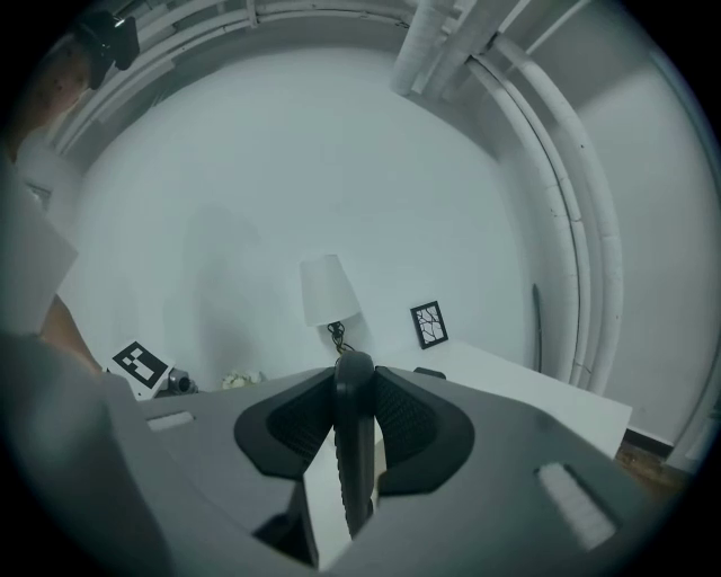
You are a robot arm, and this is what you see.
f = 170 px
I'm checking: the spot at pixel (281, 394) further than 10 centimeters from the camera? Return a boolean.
false
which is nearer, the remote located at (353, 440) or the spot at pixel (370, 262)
the remote located at (353, 440)
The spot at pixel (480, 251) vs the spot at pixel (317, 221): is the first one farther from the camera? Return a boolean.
true
